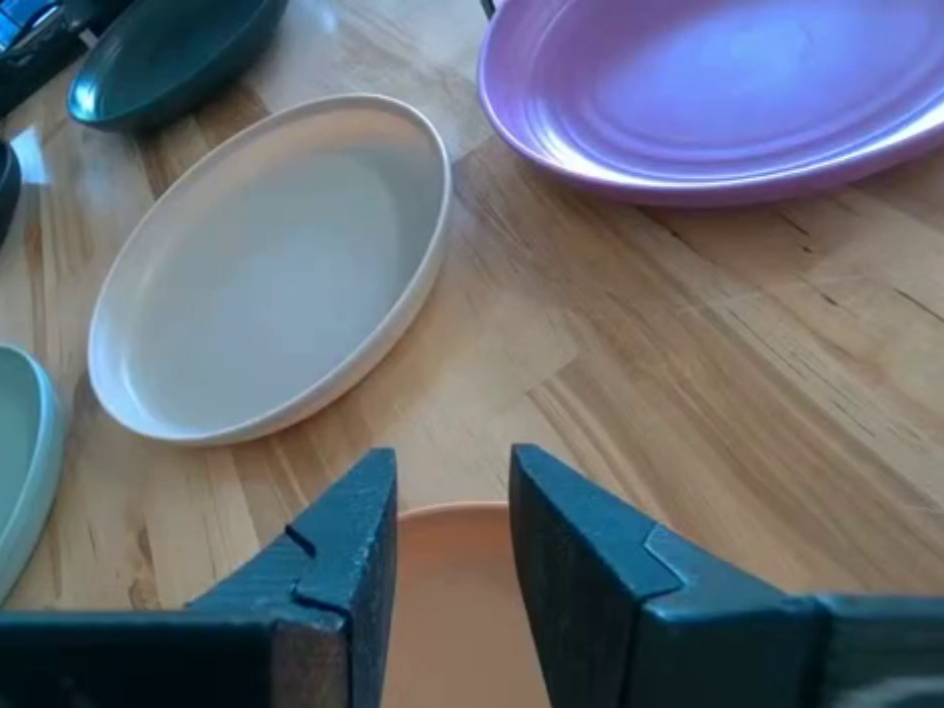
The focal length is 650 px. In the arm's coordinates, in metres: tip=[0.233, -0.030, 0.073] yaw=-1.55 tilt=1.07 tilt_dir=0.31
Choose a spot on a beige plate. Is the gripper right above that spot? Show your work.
Beige plate: pixel (465, 678)
Where the gripper would land: (581, 607)
Gap right in the image ≈ -0.033 m
Gap up in the image ≈ -0.014 m
Image right, in the arm's axes = (cos(yaw), sin(yaw)) = (cos(-1.55), sin(-1.55)) = (0.021, -1.000)
Image up, in the arm's axes = (-sin(yaw), cos(yaw)) = (1.000, 0.021)
Move = gap right × image right + gap up × image up = -0.033 × (0.021, -1.000) + (-0.014) × (1.000, 0.021) = (-0.015, 0.033) m
New position = tip + move = (0.233, -0.030) + (-0.015, 0.033) = (0.218, 0.003) m
Distance to move = √((-0.015)² + 0.033²) = 0.036 m
Lined up (within 0.02 m)? 0.036 ≥ 0.02, so no
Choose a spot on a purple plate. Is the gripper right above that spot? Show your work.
Purple plate: pixel (684, 101)
Where the gripper would land: (581, 607)
Gap right in the image ≈ 0.071 m
Gap up in the image ≈ 0.170 m
Image right, in the arm's axes = (cos(yaw), sin(yaw)) = (cos(-1.55), sin(-1.55)) = (0.021, -1.000)
Image up, in the arm's axes = (-sin(yaw), cos(yaw)) = (1.000, 0.021)
Move = gap right × image right + gap up × image up = 0.071 × (0.021, -1.000) + 0.170 × (1.000, 0.021) = (0.171, -0.067) m
New position = tip + move = (0.233, -0.030) + (0.171, -0.067) = (0.404, -0.097) m
Distance to move = √(0.171² + (-0.067)²) = 0.184 m
Lined up (within 0.02 m)? 0.184 ≥ 0.02, so no
